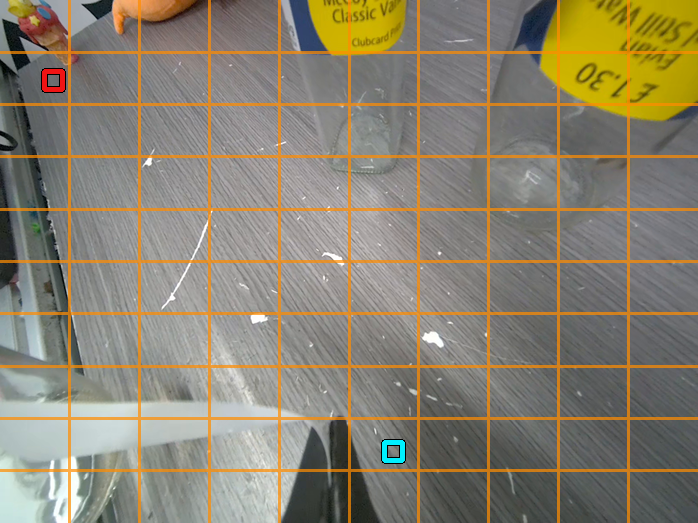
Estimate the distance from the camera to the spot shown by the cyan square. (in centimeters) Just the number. 14
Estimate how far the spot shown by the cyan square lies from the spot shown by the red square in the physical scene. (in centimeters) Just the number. 54
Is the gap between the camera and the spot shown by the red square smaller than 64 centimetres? yes
